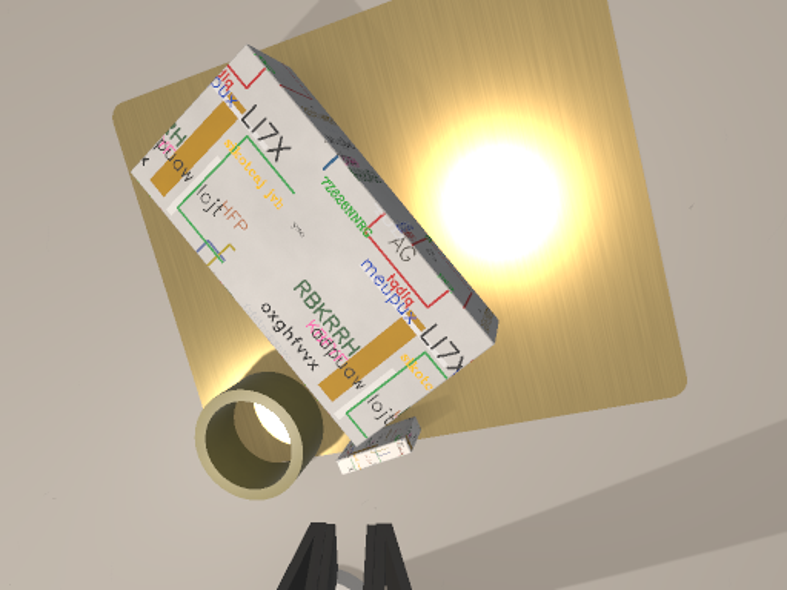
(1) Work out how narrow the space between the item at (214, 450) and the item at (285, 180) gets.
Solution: 4.2cm.
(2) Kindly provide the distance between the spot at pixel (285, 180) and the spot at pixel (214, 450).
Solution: 24.2cm.
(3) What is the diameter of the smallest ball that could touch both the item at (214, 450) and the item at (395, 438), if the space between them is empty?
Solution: 2.7cm.
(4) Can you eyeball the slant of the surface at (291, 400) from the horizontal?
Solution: 90°.
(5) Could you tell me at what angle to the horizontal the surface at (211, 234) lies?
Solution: 0°.
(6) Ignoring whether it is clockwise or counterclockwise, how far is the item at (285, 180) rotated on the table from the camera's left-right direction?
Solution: 49°.
